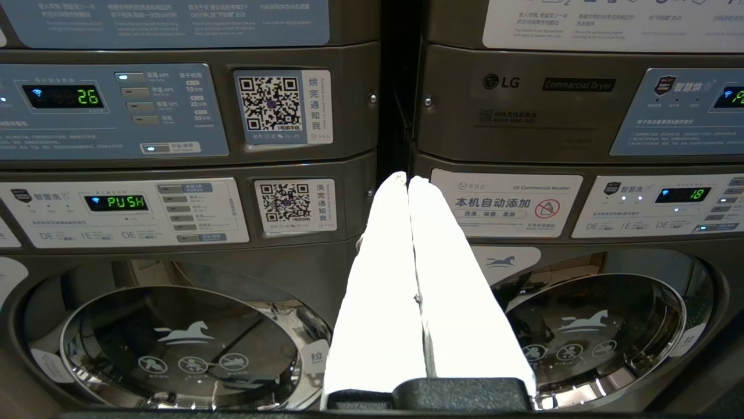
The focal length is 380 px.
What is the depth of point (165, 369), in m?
0.717
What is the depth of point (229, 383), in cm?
75.7
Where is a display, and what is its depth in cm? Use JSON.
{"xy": [50, 96], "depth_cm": 38.0}
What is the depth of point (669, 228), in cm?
53.8
